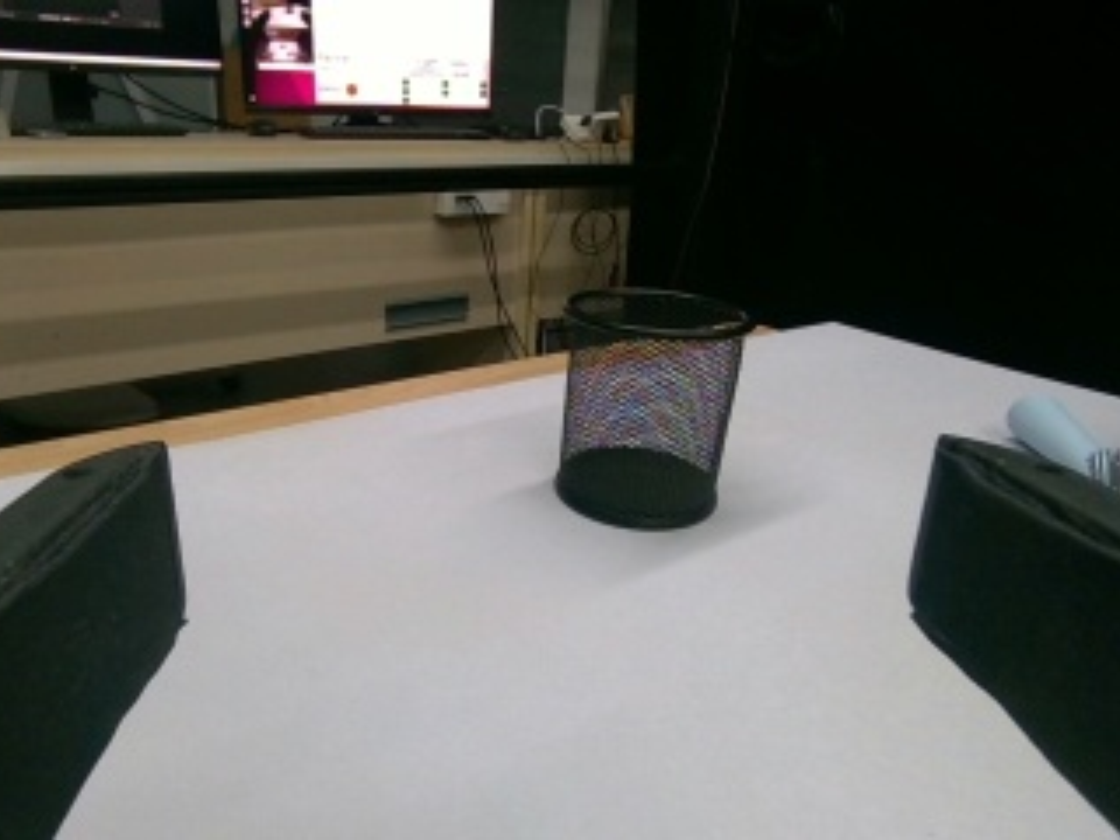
(1) How about the pen cup seen at (652, 337), does it exceed 3 centimeters across?
[A] Yes [B] No
Solution: A
(2) depth from camera for the pen cup seen at (652, 337)
[A] 16.4 centimeters [B] 33.0 centimeters [C] 8.2 centimeters [D] 4.1 centimeters
Solution: B
(3) What's the length of the vector from the brush handle seen at (1044, 428) to the pen cup seen at (652, 337)?
[A] 16.0 centimeters [B] 29.3 centimeters
Solution: B
(4) length the pen cup seen at (652, 337) please
[A] 12.2 centimeters [B] 24.0 centimeters
Solution: A
(5) What's the z-distance of the brush handle seen at (1044, 428) from the camera?
[A] 18.9 centimeters [B] 45.0 centimeters [C] 29.2 centimeters [D] 12.3 centimeters
Solution: B
